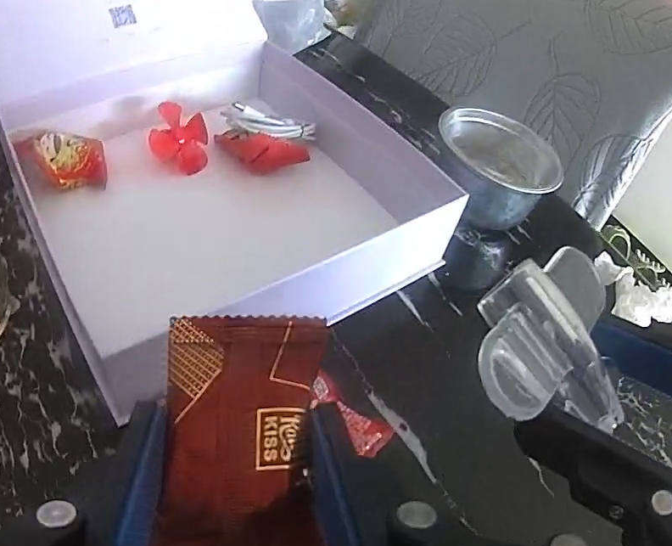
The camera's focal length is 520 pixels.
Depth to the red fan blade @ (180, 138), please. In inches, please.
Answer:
Approximately 13.5 inches.
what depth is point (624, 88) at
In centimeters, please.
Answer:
47.2 centimeters.
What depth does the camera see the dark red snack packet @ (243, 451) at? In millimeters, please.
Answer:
Maybe 112 millimeters.
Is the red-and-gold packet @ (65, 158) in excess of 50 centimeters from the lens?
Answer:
No.
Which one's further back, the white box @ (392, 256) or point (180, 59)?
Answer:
Point (180, 59) is further.
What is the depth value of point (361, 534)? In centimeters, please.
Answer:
7.7 centimeters.
